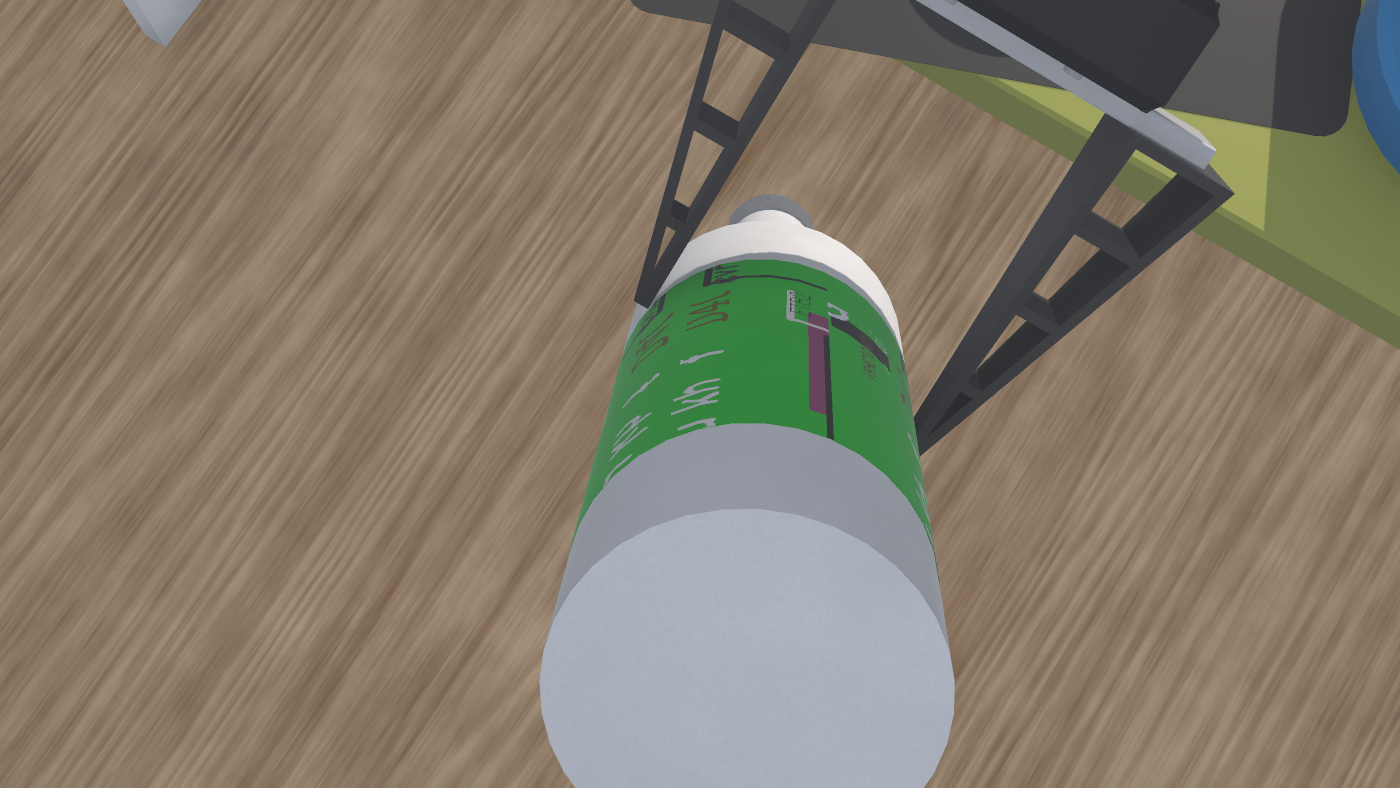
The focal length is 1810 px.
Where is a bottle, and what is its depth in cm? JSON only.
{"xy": [754, 536], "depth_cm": 31.9}
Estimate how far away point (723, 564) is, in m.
0.322
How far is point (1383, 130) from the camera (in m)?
0.696
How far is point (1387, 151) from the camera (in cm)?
70.0
